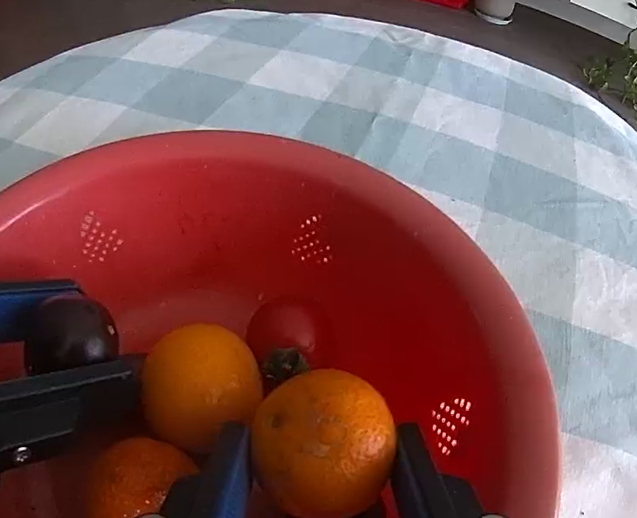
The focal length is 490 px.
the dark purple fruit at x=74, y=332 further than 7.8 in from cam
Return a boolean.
false
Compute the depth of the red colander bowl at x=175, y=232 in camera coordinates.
about 7.0 in
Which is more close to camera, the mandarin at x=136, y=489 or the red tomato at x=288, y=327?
the mandarin
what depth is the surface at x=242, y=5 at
about 62.6 in
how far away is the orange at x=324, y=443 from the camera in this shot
about 4.0 in
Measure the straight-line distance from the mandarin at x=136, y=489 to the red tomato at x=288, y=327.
about 2.7 in
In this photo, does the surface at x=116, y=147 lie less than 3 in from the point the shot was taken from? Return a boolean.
false
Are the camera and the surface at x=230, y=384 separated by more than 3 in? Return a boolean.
true
